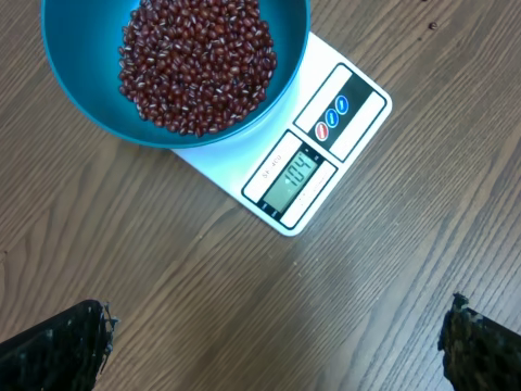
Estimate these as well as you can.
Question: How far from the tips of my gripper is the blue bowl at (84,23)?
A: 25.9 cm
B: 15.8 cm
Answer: A

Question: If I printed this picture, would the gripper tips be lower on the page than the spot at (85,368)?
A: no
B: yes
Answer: A

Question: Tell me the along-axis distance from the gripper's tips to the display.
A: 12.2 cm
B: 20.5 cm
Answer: B

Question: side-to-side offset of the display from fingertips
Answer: 1.2 cm to the right.

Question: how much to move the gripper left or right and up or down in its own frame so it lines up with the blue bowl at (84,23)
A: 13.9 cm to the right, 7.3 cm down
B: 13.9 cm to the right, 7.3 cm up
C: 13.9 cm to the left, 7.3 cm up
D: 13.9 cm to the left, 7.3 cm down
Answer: C

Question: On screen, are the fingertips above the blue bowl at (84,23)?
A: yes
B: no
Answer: B

